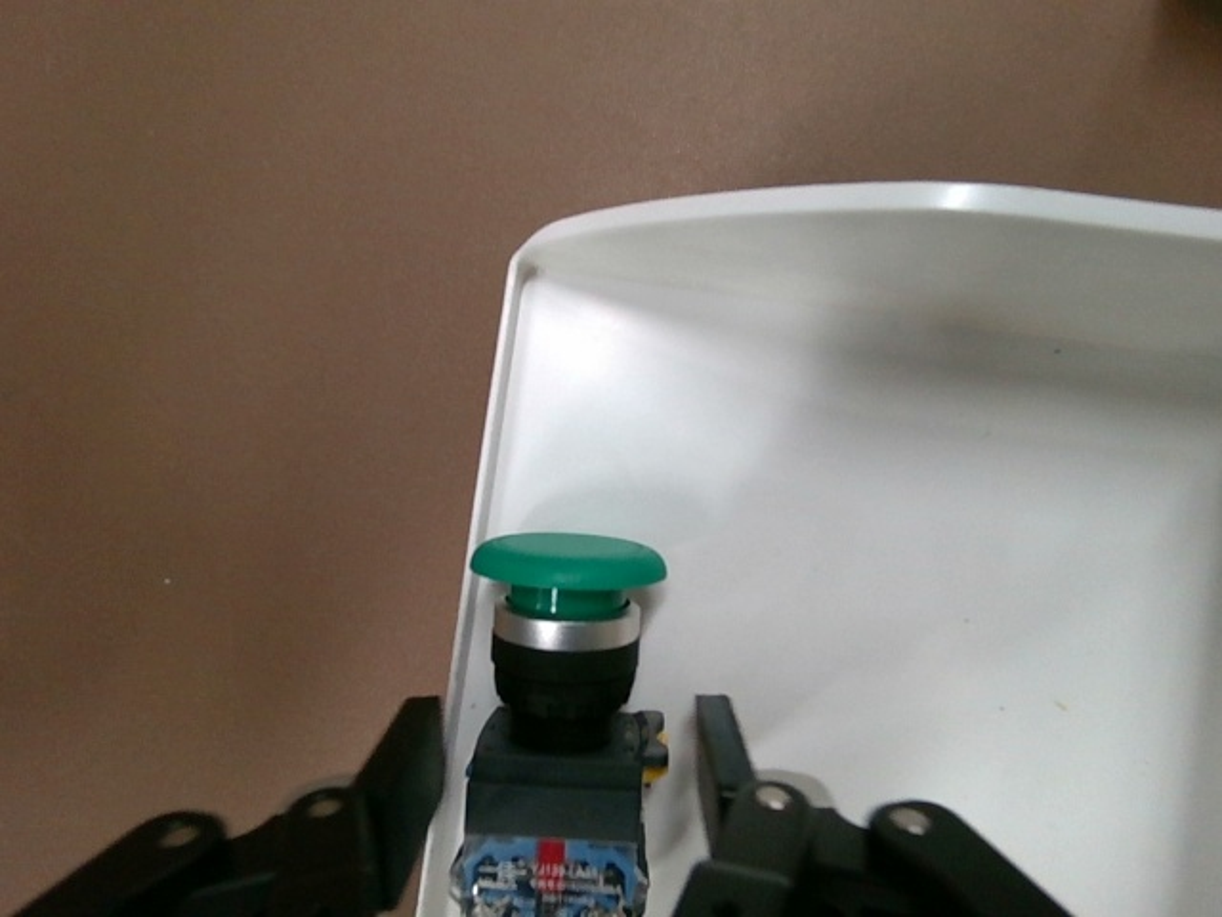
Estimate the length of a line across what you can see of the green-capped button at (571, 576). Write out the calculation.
Actual span ≈ 3.3 cm
Edges: (487, 576), (663, 576)
Span in pixels = 663 - 487 = 176 px
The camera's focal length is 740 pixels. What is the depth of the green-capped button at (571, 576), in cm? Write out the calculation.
Depth = focal length × actual span / span in pixels = 740 × 3.3 / 176 = 13.9 cm
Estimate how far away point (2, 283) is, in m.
0.26
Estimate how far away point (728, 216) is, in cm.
12.6
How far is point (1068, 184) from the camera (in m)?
0.25
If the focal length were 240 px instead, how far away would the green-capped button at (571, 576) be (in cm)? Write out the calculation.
Depth = focal length × actual span / span in pixels = 240 × 3.3 / 176 = 4.5 cm
